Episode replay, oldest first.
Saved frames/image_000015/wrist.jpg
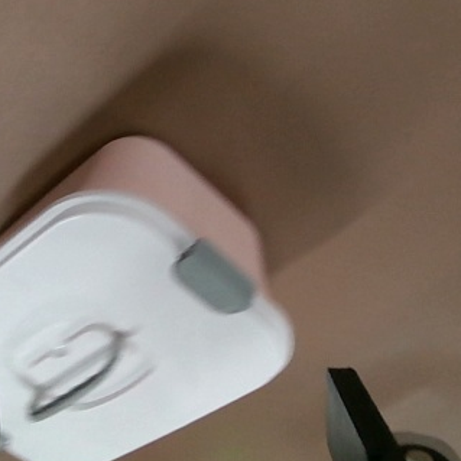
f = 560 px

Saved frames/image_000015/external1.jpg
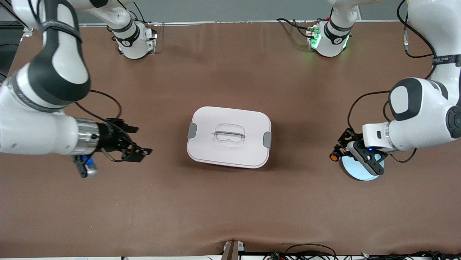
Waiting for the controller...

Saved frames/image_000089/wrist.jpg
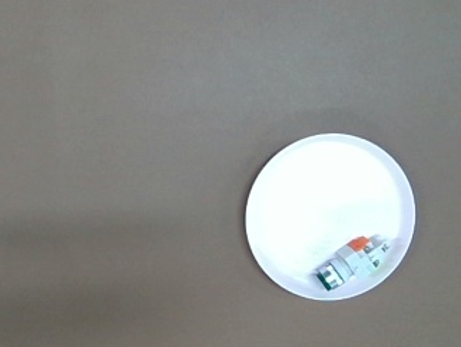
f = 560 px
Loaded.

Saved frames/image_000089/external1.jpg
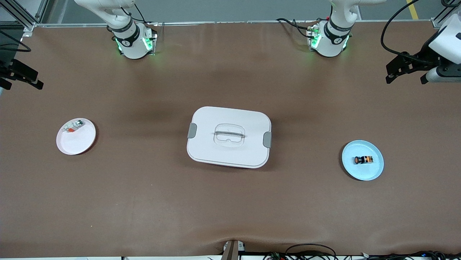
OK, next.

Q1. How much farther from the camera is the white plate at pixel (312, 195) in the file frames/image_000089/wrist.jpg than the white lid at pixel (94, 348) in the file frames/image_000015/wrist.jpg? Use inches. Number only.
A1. 6.2

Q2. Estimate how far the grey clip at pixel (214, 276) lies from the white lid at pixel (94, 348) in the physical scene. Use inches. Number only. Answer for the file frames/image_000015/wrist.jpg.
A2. 5.3

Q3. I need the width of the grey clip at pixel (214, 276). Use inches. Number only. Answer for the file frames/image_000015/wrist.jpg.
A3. 1.4

